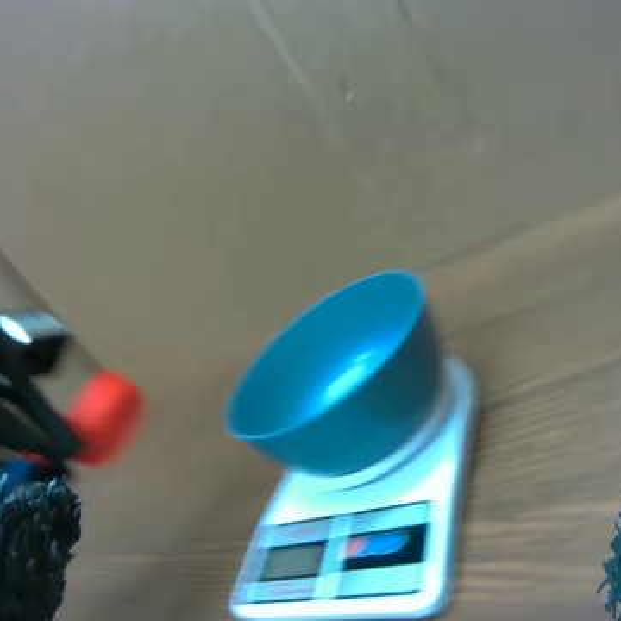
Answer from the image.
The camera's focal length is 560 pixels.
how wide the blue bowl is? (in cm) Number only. 13
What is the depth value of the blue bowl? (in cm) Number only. 33
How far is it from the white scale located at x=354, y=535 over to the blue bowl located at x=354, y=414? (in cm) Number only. 8
